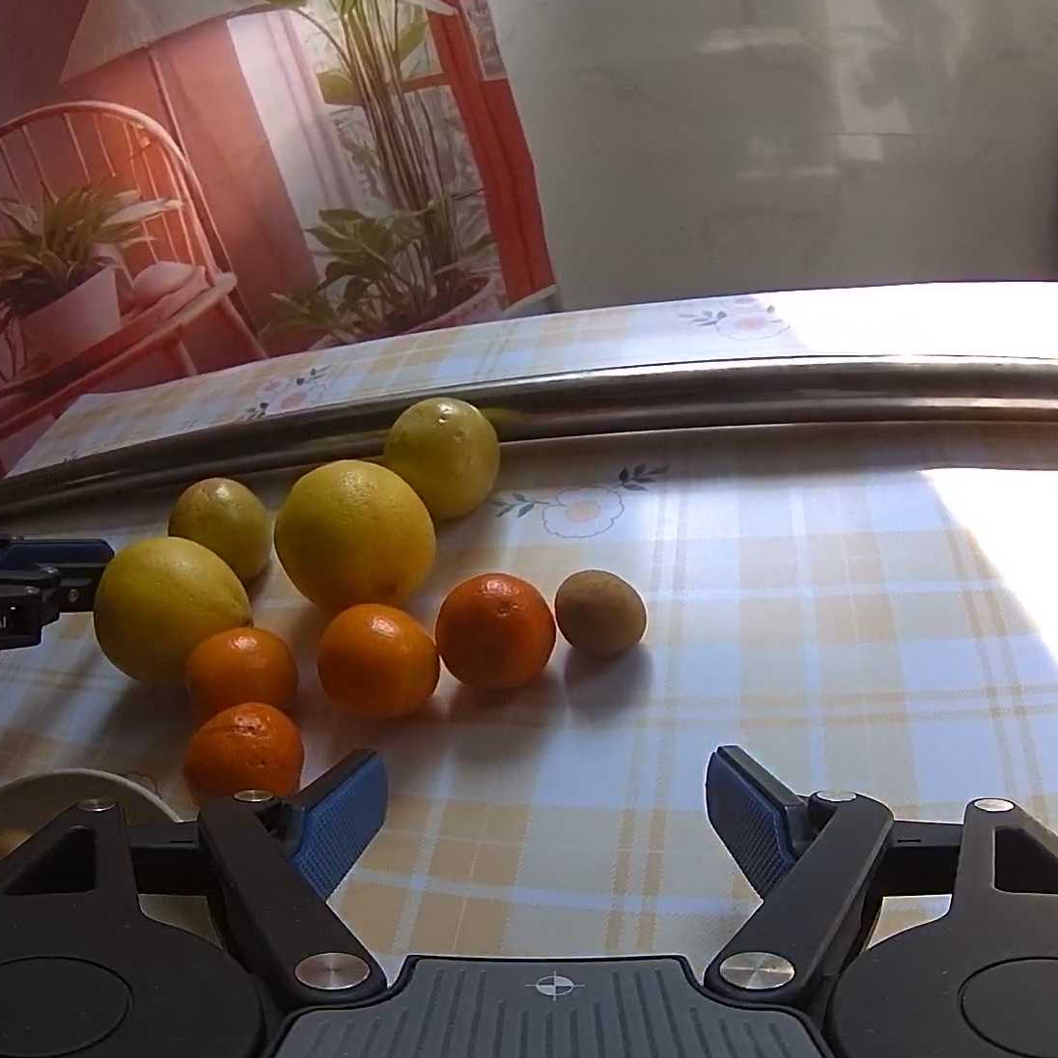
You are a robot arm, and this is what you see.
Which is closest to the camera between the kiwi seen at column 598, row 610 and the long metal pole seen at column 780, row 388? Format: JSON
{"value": "kiwi"}
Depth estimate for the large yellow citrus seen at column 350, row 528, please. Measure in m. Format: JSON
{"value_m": 0.229}
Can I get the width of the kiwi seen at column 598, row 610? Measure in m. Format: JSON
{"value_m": 0.025}
